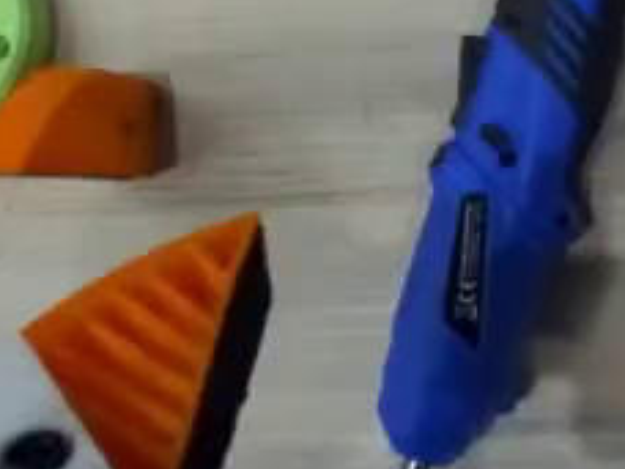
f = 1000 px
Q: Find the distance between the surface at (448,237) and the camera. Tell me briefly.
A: Roughly 34 cm.
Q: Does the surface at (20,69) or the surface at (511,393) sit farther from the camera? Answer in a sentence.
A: The surface at (20,69), it's more distant.
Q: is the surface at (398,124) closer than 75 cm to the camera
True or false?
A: True
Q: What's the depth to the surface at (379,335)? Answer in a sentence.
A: It's roughly 39 cm from the lens.
